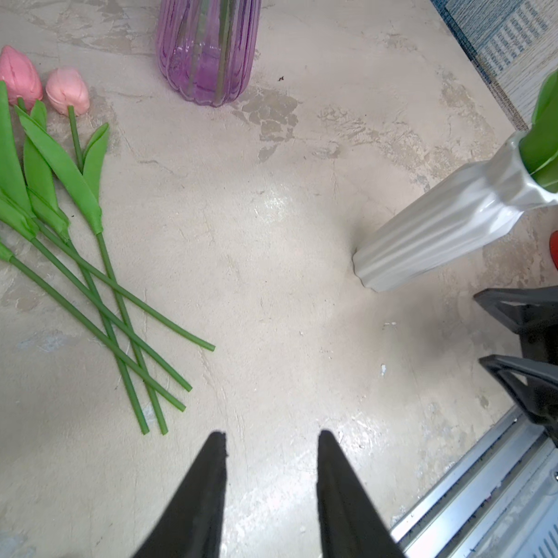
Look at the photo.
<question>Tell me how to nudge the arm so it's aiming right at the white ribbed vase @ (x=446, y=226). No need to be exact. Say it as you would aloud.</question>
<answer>Right: one hundred thirty-five millimetres / up: six millimetres.</answer>
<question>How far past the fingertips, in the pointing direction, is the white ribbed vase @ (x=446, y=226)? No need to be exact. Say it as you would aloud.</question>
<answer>One hundred seventy-two millimetres.</answer>
